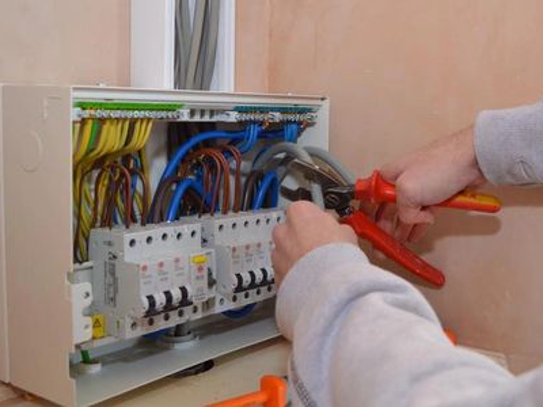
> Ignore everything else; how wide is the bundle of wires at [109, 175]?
I'd estimate 65 mm.
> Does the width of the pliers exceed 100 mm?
no
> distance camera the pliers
Looks like 967 mm.
